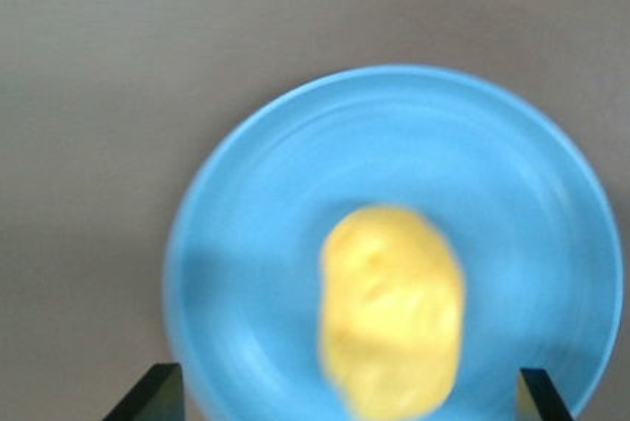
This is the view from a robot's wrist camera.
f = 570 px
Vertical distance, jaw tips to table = 4.4 in.
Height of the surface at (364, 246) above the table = 1.6 in.
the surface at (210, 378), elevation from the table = 0.8 in.
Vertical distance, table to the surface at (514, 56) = 0.0 in.
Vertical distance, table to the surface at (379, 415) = 1.9 in.
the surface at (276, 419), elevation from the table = 0.6 in.
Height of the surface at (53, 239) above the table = 0.0 in.
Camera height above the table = 10.6 in.
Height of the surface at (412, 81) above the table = 0.6 in.
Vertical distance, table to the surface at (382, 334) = 2.1 in.
